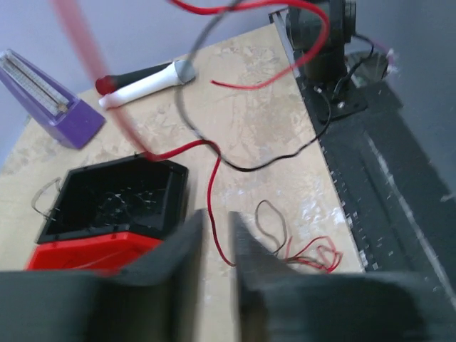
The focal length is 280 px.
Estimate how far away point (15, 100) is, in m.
0.78
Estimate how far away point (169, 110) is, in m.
0.57
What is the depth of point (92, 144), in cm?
58.6
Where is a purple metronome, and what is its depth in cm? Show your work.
Location: (67, 117)
Edge pixels: (31, 114), (56, 82)
Size in the image = sqrt((56 - 31)^2 + (114 - 82)^2) = 41 px
True size ≈ 8.4 cm
Depth = focal length * true size / size in the image = 280 * 8.4 / 41 = 57.4 cm
